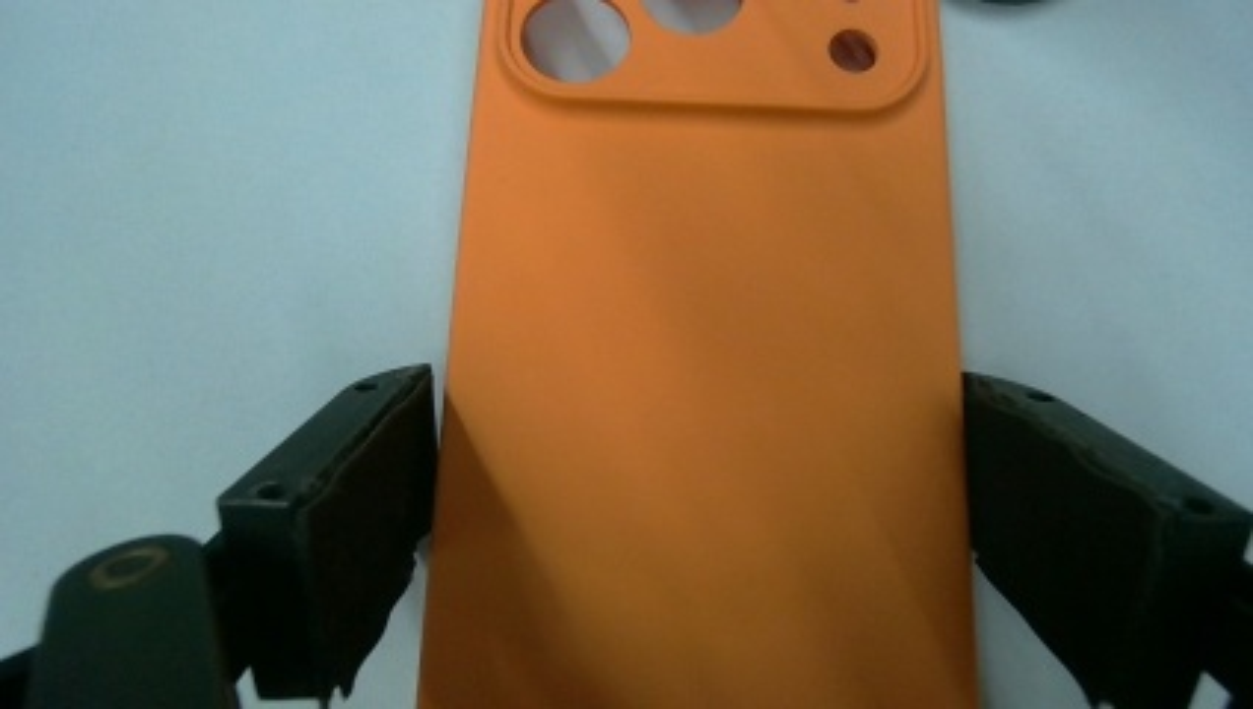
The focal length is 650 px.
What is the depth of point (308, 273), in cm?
10.6
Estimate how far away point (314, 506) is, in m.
0.061
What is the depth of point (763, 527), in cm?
7.4
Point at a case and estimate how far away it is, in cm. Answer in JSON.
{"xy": [695, 296], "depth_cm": 7.7}
